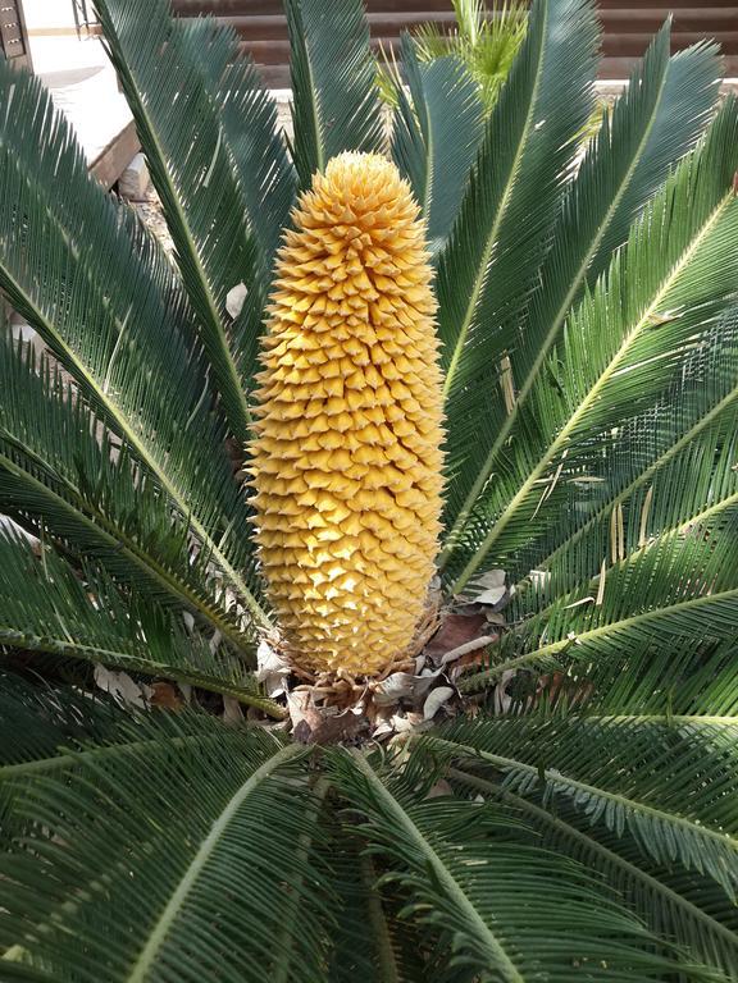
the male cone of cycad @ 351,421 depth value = 44.5 inches.
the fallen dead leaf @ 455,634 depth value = 51.5 inches.
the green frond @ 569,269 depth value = 55.0 inches.
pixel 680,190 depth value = 51.1 inches.
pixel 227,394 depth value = 54.0 inches.
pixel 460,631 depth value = 51.6 inches.
